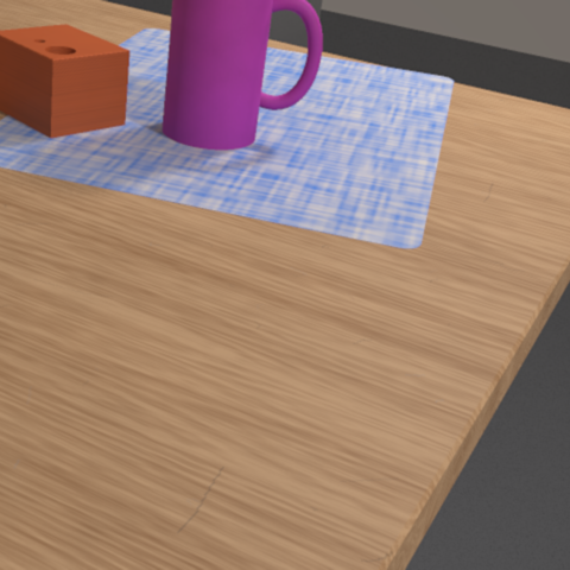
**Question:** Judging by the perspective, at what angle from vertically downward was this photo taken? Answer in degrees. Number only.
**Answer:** 63

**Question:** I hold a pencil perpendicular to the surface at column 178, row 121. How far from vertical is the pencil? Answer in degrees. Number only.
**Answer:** 90

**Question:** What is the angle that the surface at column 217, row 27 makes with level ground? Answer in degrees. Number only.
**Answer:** 90

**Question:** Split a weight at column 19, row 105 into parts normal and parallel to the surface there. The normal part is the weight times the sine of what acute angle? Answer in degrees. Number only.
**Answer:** 0

